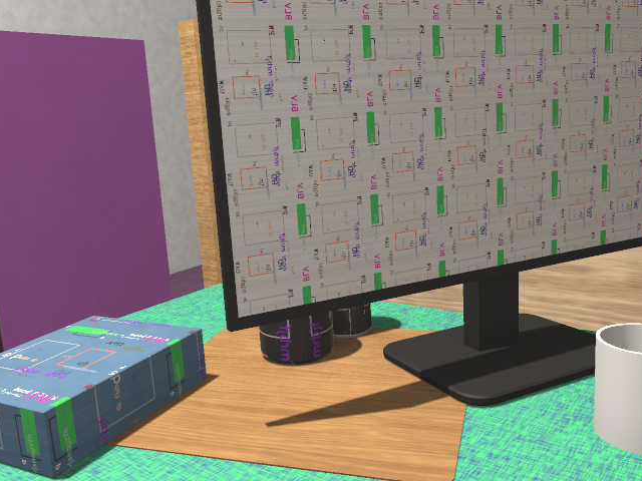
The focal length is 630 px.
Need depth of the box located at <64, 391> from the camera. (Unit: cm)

The box located at <64, 391> lies at roughly 51.9 centimetres from the camera.

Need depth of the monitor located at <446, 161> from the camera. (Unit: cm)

The monitor located at <446, 161> lies at roughly 61.4 centimetres from the camera.

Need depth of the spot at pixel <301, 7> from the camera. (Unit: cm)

The spot at pixel <301, 7> lies at roughly 52.4 centimetres from the camera.

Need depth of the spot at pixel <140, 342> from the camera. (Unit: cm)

The spot at pixel <140, 342> lies at roughly 63.0 centimetres from the camera.

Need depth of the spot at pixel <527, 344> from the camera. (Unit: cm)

The spot at pixel <527, 344> lies at roughly 69.5 centimetres from the camera.

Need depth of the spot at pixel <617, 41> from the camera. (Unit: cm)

The spot at pixel <617, 41> lies at roughly 69.4 centimetres from the camera.

